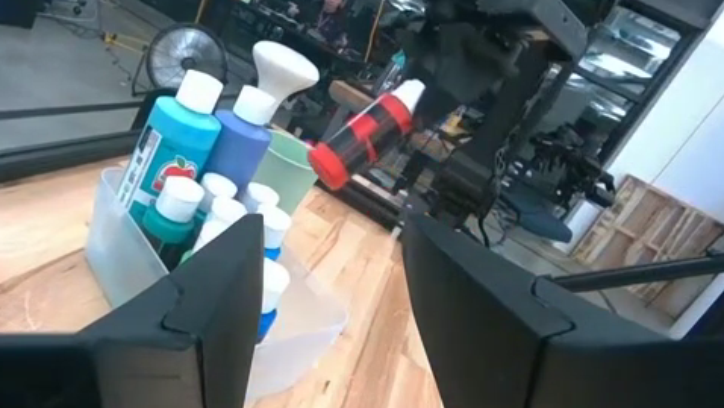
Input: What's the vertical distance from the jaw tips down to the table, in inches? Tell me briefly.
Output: I'd estimate 7.9 inches.
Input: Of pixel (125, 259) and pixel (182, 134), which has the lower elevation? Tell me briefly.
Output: Pixel (125, 259) is lower.
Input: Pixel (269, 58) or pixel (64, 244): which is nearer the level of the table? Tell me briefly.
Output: Pixel (64, 244) is lower.
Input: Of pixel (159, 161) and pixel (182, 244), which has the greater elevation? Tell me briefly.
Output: It's pixel (159, 161).
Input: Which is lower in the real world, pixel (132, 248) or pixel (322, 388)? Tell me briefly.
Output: It's pixel (322, 388).
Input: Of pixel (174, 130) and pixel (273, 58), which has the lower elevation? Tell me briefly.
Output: Pixel (174, 130) is lower.
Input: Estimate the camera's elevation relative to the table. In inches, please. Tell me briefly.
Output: It's 9.5 inches up.
